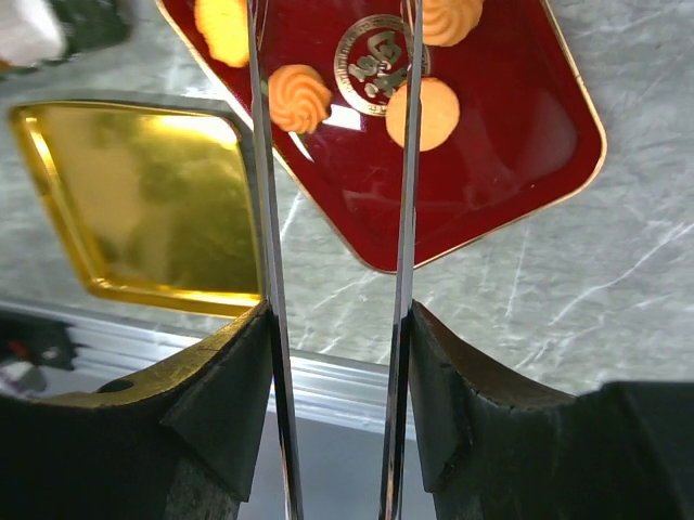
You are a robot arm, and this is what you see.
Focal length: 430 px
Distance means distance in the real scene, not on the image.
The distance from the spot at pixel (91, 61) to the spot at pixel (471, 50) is 242 mm.
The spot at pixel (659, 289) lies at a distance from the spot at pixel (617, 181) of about 94 mm.
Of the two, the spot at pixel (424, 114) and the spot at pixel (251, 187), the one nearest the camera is the spot at pixel (424, 114).
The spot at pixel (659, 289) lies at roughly 296 mm from the camera.
